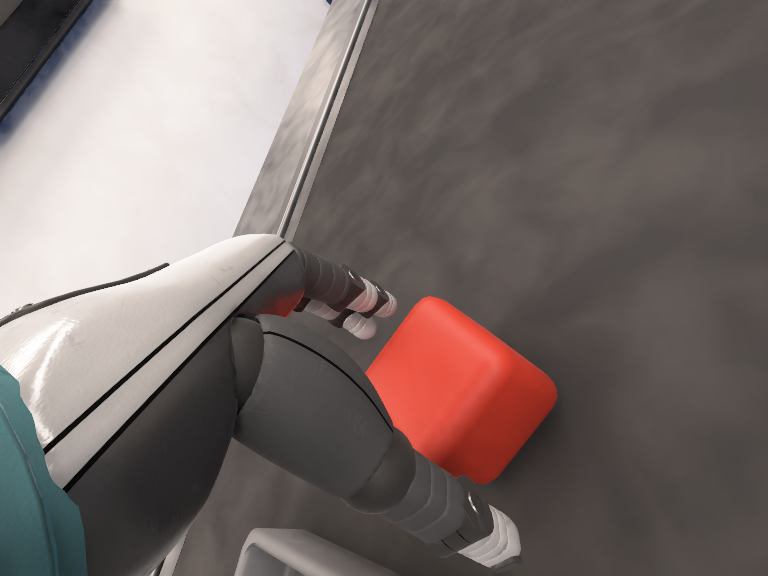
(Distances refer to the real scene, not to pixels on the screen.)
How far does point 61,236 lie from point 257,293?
7.139ft

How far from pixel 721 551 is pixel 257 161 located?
2.669 meters

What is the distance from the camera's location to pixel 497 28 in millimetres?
338

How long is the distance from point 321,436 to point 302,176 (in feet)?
1.428

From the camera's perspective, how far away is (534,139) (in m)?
0.255

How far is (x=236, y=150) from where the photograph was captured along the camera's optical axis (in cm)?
237.9

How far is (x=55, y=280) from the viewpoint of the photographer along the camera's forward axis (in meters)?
1.714

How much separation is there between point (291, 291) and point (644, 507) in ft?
0.486

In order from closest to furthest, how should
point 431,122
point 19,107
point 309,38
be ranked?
point 431,122, point 19,107, point 309,38

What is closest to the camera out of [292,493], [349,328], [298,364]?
[298,364]

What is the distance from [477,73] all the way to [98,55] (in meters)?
2.356

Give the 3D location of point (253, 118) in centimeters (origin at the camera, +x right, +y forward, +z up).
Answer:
(-82.8, 248.1, 107.5)

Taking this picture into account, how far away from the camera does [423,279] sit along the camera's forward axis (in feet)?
0.885

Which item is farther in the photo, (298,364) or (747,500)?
(747,500)

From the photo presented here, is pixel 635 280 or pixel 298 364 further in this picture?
pixel 635 280

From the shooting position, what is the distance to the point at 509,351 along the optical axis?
0.149m

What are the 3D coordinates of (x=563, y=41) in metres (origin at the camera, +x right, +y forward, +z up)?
(0.126, 0.275, 0.173)

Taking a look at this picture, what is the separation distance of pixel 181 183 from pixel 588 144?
2.315m

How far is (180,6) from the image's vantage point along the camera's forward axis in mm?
2213

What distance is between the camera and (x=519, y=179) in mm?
249

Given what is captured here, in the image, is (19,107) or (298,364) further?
(19,107)

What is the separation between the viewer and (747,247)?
154 mm

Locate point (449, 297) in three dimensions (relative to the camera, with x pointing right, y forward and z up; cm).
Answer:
(4.1, 24.7, -0.6)
